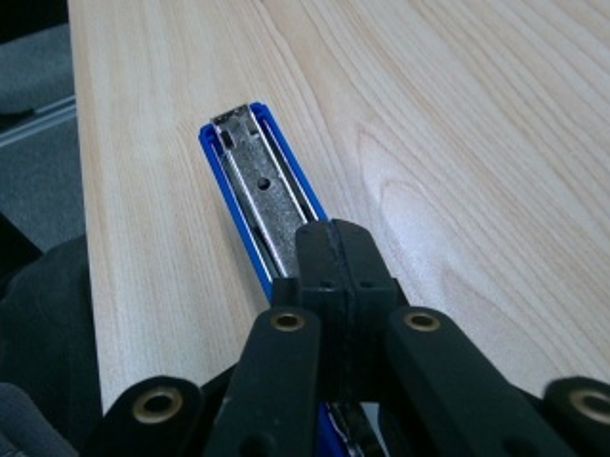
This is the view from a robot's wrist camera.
### What's the camera depth reading for pixel column 107, row 92? Use metres. Tell me briefly.
The camera is separated from pixel column 107, row 92 by 0.222 m.

### What's the depth of pixel column 475, row 341 in this frame? Use metres. Tell me briefly.
Pixel column 475, row 341 is at a depth of 0.133 m.

### Say the depth of pixel column 536, row 191. Use metres. Tell me briefly.
Relative to the camera, pixel column 536, row 191 sits at a depth of 0.153 m.

### Measure how much further back pixel column 0, row 233 is relative to pixel column 475, row 273. Use metres. Tell me briefly.
The extra depth of pixel column 0, row 233 over pixel column 475, row 273 is 0.202 m.

